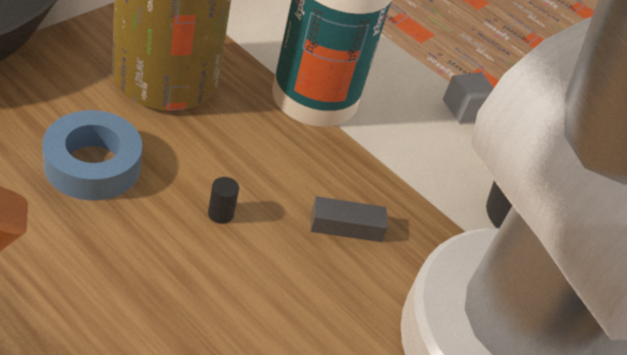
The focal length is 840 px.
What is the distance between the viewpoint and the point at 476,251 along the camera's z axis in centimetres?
48.4

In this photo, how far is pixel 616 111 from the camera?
308 mm

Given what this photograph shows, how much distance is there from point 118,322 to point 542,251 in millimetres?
223

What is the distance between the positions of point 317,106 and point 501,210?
0.141 m

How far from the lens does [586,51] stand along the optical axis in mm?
321

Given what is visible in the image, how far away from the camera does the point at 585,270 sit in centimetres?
34.2

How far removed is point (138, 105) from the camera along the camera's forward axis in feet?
1.836

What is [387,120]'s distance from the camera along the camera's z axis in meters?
0.601

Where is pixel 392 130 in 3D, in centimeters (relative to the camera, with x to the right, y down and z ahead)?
(5.6, -3.4, 59.5)

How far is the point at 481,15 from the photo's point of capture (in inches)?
88.16

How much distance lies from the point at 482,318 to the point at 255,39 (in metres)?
0.298

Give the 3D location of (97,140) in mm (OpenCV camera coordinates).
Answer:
(-134, -23, 524)

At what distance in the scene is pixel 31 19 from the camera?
529 millimetres

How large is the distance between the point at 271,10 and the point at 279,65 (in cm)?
10.6

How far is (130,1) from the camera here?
0.501m

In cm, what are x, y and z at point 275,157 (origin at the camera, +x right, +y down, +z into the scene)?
(-2.5, -1.3, 55.3)
